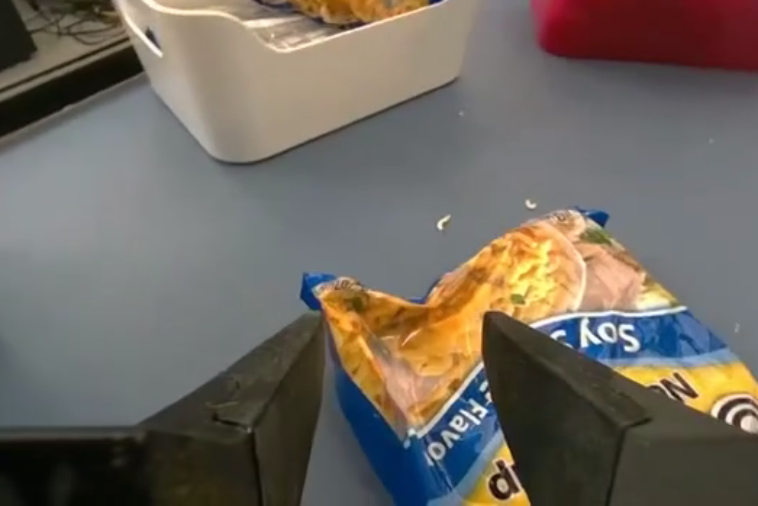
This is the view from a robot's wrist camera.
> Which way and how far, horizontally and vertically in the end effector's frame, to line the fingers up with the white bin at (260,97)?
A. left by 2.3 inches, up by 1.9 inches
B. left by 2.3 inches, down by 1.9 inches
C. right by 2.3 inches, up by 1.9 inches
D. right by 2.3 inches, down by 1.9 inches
A
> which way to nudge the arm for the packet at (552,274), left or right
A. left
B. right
B
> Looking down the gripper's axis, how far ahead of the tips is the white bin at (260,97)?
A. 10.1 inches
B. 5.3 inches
B
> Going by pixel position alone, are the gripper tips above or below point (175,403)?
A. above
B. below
A
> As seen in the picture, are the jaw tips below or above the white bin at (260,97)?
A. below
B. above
A
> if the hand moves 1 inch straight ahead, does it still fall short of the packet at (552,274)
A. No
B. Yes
B
